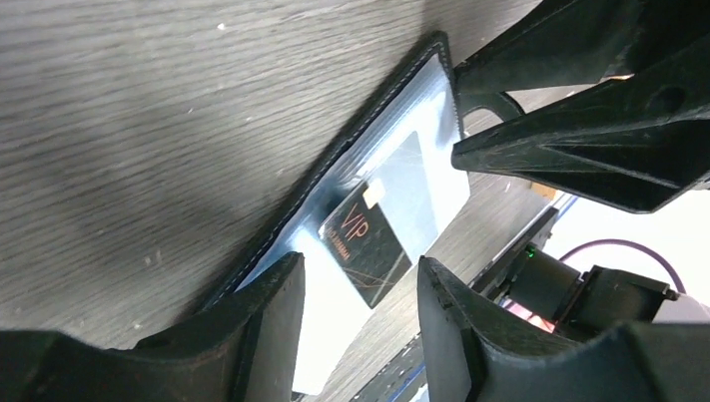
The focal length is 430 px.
distance from camera to the dark card marked VIP at <367, 246>?
a) 0.04 m
b) 0.18 m
c) 0.09 m
b
How far from the camera would you say the spot at <362, 147> is?
a) 0.25 m
b) 0.15 m
b
Which of these is closer to the viewer: the spot at <5, 56> or the spot at <200, 155>?
a) the spot at <200, 155>
b) the spot at <5, 56>
b
